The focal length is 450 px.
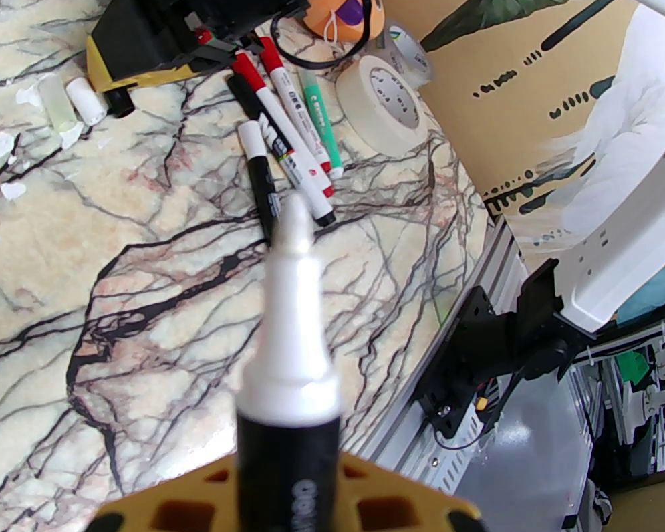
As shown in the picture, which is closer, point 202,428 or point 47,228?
point 47,228

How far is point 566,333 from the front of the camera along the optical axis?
348 mm

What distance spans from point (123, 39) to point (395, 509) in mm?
247

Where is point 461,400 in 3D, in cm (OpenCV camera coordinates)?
(12.8, 13.0, 40.8)

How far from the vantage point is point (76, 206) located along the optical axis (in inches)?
8.76

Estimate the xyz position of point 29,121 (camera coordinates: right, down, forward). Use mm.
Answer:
(-181, -87, 211)

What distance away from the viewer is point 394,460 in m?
0.341

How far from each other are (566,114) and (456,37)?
20.3cm

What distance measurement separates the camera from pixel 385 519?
0.072 metres

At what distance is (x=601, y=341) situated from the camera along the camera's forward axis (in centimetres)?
67.6

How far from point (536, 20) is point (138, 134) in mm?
568

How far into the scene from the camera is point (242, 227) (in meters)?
0.306

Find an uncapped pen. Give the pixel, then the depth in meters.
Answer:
(290, 332), 0.052 meters

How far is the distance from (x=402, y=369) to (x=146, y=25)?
1.076 feet

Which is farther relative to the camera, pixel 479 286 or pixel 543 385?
pixel 543 385

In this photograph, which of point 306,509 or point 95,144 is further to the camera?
point 95,144

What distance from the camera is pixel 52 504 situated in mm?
162

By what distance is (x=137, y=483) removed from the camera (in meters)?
0.199
